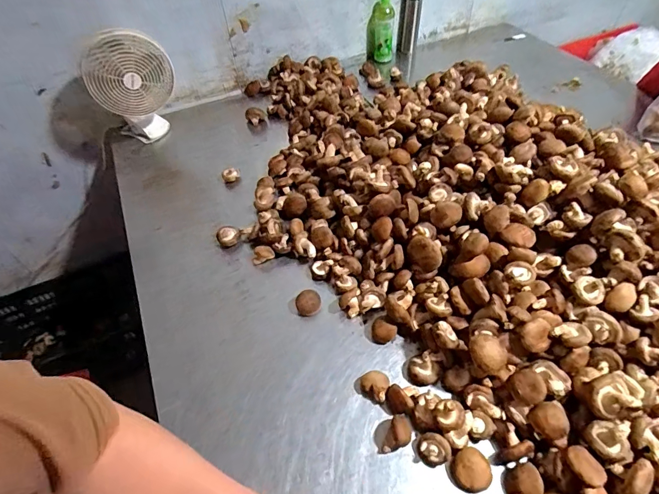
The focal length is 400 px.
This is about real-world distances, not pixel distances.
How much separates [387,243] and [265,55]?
31.57 inches

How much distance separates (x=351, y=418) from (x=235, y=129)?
2.928 feet

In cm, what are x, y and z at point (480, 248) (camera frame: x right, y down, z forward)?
(26.3, 0.2, 68.9)

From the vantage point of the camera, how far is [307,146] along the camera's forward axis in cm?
104.2

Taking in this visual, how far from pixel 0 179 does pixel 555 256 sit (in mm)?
1465

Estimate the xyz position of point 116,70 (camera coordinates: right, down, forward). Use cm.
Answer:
(-52.7, -43.7, 96.5)

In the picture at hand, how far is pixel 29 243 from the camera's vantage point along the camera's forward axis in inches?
51.51

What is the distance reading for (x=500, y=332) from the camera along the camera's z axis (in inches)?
25.79

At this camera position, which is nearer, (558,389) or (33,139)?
(558,389)

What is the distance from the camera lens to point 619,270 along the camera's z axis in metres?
0.630

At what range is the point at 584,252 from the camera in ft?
2.175

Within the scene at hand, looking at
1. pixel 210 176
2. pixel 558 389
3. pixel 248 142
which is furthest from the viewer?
pixel 248 142

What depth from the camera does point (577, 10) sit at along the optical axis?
1.604 m

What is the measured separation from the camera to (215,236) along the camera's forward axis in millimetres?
907

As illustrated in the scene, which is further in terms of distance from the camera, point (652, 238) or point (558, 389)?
point (652, 238)

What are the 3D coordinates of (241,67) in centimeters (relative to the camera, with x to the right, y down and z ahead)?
(-27.6, -56.3, 122.8)

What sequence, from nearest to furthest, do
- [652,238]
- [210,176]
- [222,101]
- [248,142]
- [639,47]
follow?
1. [652,238]
2. [210,176]
3. [248,142]
4. [222,101]
5. [639,47]

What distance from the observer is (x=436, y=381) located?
684 mm

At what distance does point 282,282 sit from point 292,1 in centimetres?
87.0

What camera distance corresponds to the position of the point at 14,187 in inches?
46.90

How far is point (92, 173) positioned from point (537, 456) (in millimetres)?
1384

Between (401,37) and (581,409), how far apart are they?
1.236 metres
